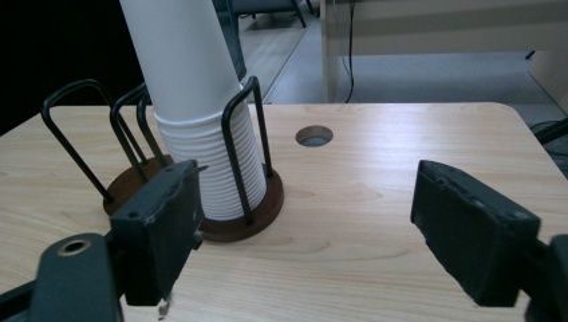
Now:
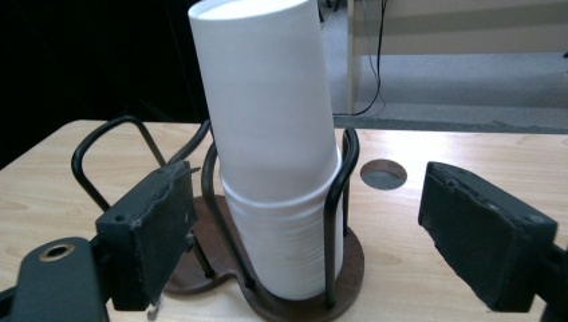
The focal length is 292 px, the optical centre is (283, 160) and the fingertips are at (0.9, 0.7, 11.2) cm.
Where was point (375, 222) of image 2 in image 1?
[300, 169]
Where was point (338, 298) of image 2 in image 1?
[257, 218]
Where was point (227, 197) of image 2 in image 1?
[158, 127]
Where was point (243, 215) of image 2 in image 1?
[169, 137]
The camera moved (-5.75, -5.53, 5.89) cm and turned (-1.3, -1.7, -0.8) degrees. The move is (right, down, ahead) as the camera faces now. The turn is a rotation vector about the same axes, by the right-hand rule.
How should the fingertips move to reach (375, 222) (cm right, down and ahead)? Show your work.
In image 1: (300, 169)
Lens distortion: small
With the camera's turn undone = (300, 169) rotated by (1.3, 1.7, 0.8) degrees = (309, 163)
Shift in x = 309 - 375 = -66 px
Pixels from centre = 309 - 283 = 26 px
Depth = (focal length * move right - pixels from centre * move ahead) / shift = (292 * (-5.75) - 26 * 5.89) / (-66) = (-1679 - 153.14) / (-66) = -1832.14 / (-66) = 27.8 cm
Right of the camera = (x - centre x) * depth / focal length = (375 - 283) * 27.8 / 292 = 8.8 cm
Down from the camera = (y - centre y) * depth / focal length = (222 - 160) * 27.8 / 292 = 5.9 cm
Offset = (right, down, depth) - fingertips = (8.8, 5.9, 27.8) - (0.9, 0.7, 11.2) = (7.9, 5.2, 16.6) cm
Between the fingers? no
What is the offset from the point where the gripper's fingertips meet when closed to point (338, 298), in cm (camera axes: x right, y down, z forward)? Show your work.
In image 1: (257, 218)
Lens distortion: small
With the camera's turn undone = (257, 218) rotated by (1.3, 1.7, 0.8) degrees = (265, 211)
Shift in y = 211 - 298 = -87 px
Pixels from centre = 211 - 160 = 51 px
Depth = (focal length * move down - pixels from centre * move ahead) / shift = (292 * (-5.53) - 51 * 5.89) / (-87) = (-1614.76 - 300.39) / (-87) = -1915.15 / (-87) = 22.0 cm
Right of the camera = (x - centre x) * depth / focal length = (338 - 283) * 22.0 / 292 = 4.1 cm
Down from the camera = (y - centre y) * depth / focal length = (298 - 160) * 22.0 / 292 = 10.4 cm
Offset = (right, down, depth) - fingertips = (4.1, 10.4, 22.0) - (0.9, 0.7, 11.2) = (3.2, 9.7, 10.8) cm
Between the fingers? no
